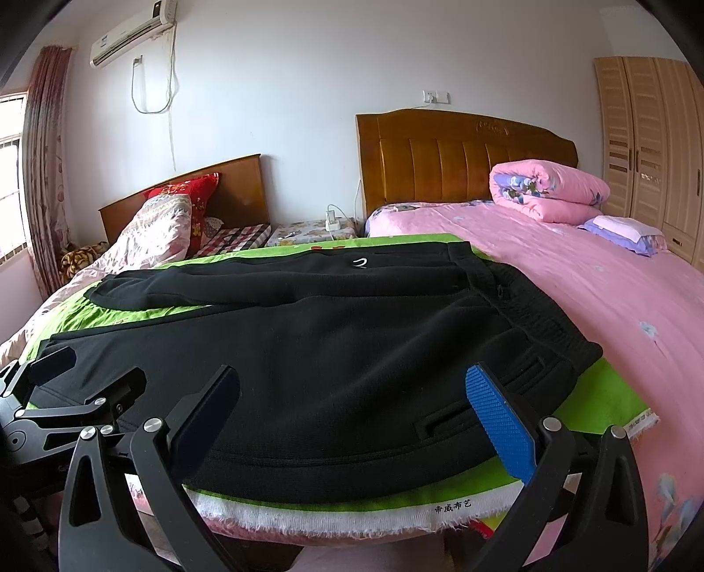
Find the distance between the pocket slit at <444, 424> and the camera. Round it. Looks like 19cm.
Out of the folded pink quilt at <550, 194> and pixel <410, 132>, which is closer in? The closer one is the folded pink quilt at <550, 194>.
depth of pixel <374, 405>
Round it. It's 21cm away.
